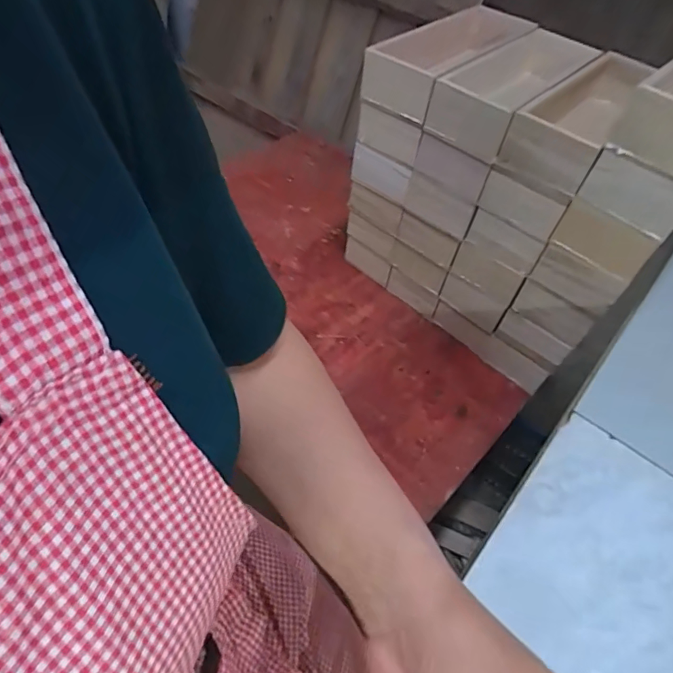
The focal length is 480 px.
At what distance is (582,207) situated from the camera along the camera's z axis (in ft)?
1.754

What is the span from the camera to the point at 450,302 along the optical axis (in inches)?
30.17

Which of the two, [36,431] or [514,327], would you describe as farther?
[514,327]

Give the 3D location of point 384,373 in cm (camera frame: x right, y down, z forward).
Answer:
(7.6, 5.9, 76.2)

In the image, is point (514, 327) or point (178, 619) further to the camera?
point (514, 327)

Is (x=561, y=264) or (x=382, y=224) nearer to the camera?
(x=561, y=264)

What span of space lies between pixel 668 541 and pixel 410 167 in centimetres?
51.3

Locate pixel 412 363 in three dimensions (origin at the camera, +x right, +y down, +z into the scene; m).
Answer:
(0.122, 0.043, 0.763)

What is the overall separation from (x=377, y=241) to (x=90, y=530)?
0.722 metres

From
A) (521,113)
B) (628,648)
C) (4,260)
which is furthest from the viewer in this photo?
(521,113)

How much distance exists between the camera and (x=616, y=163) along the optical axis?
0.487m

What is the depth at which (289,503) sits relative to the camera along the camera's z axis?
0.271 metres

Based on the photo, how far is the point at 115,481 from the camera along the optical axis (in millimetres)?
152

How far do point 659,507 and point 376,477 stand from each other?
289 millimetres

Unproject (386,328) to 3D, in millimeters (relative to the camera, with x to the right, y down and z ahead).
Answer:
(85, -13, 814)

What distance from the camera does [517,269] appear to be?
2.102ft

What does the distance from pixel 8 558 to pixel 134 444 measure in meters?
0.043

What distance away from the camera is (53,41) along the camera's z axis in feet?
0.438

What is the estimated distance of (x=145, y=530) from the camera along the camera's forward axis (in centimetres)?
15.8

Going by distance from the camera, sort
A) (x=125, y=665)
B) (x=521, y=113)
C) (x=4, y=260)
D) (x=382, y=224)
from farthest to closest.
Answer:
1. (x=382, y=224)
2. (x=521, y=113)
3. (x=125, y=665)
4. (x=4, y=260)

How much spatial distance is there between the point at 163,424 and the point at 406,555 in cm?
13.7

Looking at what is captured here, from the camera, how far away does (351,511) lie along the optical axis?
24.9 centimetres

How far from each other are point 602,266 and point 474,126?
0.730 feet
